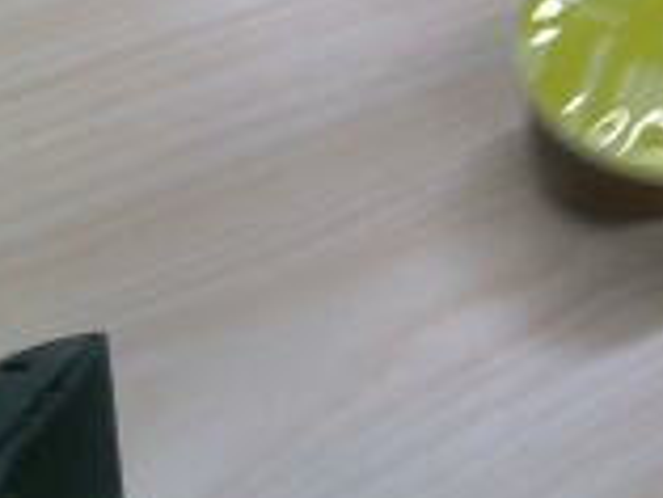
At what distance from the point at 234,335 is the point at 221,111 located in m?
0.053

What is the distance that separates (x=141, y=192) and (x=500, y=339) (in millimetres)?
78

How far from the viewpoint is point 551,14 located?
16.7cm

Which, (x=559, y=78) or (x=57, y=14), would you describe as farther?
(x=57, y=14)

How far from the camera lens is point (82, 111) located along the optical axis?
0.200 meters

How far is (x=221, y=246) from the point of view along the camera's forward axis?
7.22 inches

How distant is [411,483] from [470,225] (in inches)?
2.18

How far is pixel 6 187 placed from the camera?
0.190m

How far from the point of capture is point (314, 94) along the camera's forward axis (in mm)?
203

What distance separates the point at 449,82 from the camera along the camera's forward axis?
0.674 ft

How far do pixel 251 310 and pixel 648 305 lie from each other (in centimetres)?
7.7

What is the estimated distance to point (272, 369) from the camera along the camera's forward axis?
0.170 m

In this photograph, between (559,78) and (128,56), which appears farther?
(128,56)

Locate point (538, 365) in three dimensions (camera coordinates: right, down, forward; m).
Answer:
(0.039, 0.022, 0.170)

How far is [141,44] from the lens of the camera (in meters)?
0.210

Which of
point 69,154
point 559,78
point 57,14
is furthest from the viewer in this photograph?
point 57,14

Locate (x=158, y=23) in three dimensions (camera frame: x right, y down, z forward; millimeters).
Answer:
(-39, -50, 214)

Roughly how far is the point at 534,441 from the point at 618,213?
53 mm

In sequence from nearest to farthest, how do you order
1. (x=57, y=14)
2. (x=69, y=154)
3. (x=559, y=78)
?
(x=559, y=78) < (x=69, y=154) < (x=57, y=14)

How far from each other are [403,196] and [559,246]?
33mm

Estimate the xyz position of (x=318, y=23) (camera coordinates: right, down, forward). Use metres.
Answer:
(-0.002, -0.051, 0.214)

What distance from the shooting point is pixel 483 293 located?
0.178m

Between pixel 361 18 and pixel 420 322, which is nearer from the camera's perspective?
pixel 420 322
